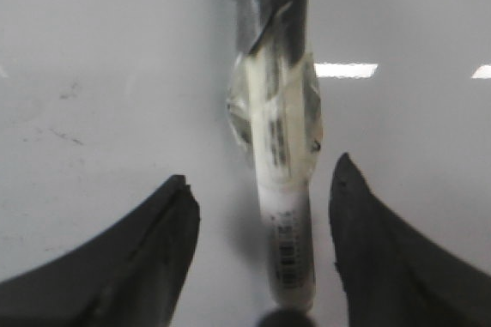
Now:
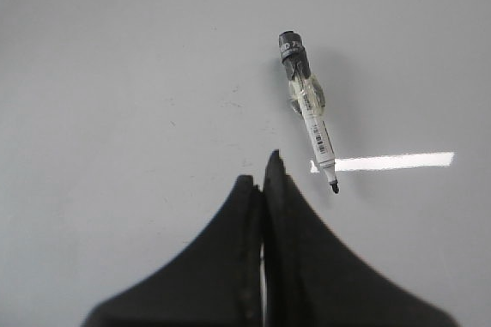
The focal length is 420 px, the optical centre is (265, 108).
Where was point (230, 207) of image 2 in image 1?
on the gripper
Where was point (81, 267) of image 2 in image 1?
out of view
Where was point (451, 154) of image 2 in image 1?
out of view
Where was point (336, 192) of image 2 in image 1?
out of view
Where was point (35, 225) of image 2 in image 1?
out of view
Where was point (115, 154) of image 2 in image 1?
out of view
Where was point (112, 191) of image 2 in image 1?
out of view
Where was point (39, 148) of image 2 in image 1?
out of view
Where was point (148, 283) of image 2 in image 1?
on the gripper
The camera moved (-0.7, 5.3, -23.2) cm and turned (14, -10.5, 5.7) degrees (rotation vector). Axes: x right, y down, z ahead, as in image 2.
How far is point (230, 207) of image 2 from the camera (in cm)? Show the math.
In image 1: it moves with the camera, so can't triangulate
Estimated depth ≈ 10.3 cm
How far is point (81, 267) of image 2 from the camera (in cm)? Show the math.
In image 1: out of view, so can't triangulate
Estimated depth ≈ 34.3 cm
